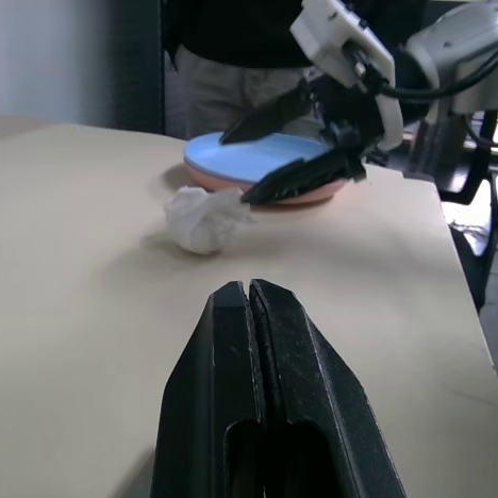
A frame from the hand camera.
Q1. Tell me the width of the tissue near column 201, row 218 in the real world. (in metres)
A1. 0.057 m

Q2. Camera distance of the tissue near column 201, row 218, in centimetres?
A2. 30.3 cm

